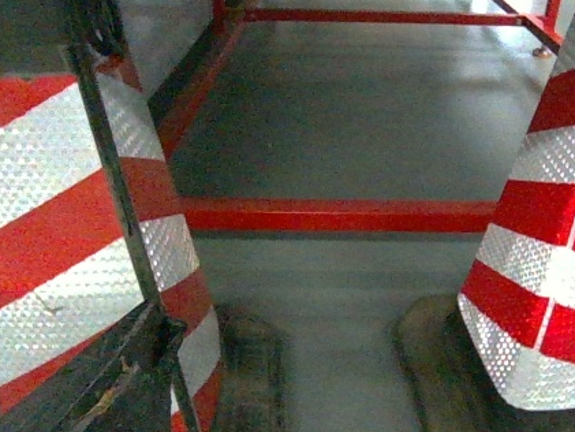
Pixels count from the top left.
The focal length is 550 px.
Let me know whether the point at (566,78) is farther from the camera than 30 centimetres. yes
Measure how far the point at (548,233) and the red-and-white striped traffic cone at (68,213) are from each other. 43.3 centimetres
Next: the point at (142,238) or the point at (568,317), which is closer to the camera? the point at (142,238)
